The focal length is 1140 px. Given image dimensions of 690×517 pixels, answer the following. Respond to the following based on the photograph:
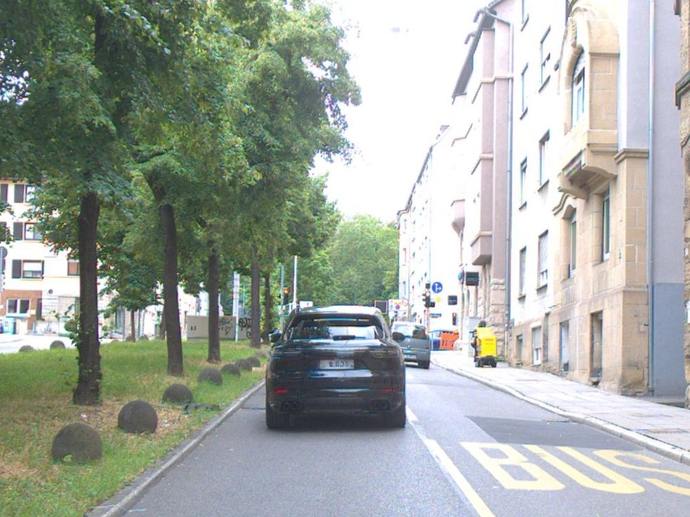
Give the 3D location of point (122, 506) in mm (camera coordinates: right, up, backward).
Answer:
(-1764, -1874, -9029)

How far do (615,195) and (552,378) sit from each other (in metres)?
6.23

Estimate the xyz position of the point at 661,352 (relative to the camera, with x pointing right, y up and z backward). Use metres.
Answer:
(7.27, -2.05, -26.02)

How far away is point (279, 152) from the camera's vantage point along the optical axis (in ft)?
73.7

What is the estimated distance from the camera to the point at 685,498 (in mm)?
10201

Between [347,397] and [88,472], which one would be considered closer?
[88,472]

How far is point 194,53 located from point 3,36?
18.2 feet

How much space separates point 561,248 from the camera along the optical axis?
112 feet

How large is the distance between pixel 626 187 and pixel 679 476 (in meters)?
15.7

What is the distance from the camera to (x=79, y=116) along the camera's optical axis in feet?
42.8

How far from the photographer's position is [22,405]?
15079 millimetres

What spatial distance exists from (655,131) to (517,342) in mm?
16390

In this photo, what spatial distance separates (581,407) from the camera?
846 inches

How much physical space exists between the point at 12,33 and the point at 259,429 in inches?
245

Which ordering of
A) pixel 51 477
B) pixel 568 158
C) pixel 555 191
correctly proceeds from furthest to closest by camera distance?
1. pixel 555 191
2. pixel 568 158
3. pixel 51 477

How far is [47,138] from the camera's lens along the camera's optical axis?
14.0 meters

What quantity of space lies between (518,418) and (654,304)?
8.51m

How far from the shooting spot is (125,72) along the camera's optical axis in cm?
1491

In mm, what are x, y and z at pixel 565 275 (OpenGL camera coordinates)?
(6585, -495, -33961)

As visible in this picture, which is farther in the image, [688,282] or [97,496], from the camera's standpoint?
[688,282]

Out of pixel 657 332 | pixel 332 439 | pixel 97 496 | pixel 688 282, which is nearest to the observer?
pixel 97 496

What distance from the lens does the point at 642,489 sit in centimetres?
1055
